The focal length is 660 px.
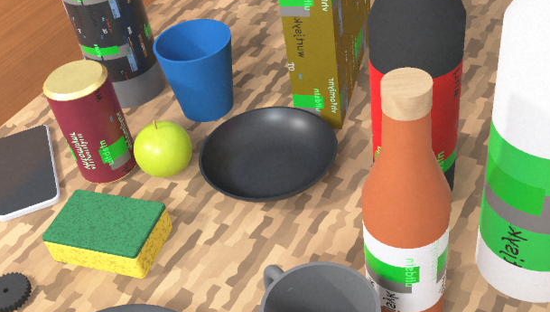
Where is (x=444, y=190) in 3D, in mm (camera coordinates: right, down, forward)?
(111, 23, 434)

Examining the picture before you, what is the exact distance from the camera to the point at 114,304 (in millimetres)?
585

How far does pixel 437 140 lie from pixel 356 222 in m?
0.11

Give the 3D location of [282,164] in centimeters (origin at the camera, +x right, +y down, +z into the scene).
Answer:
(0.8, 0.9, 68.9)

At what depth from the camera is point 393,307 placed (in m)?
0.49

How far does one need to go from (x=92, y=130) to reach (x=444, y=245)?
370mm

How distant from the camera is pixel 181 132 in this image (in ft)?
2.24

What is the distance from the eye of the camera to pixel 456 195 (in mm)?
630

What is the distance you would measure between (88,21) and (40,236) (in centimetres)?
24.4

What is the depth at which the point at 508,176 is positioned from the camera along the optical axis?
46.6 centimetres

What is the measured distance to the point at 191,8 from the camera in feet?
3.20

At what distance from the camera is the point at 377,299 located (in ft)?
1.41

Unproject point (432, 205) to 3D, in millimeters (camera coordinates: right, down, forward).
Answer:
(101, 32, 427)

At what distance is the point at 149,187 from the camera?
69.5 cm

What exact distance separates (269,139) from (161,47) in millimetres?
164

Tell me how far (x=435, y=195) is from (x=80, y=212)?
0.36 metres

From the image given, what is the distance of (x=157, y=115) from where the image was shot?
0.79 metres
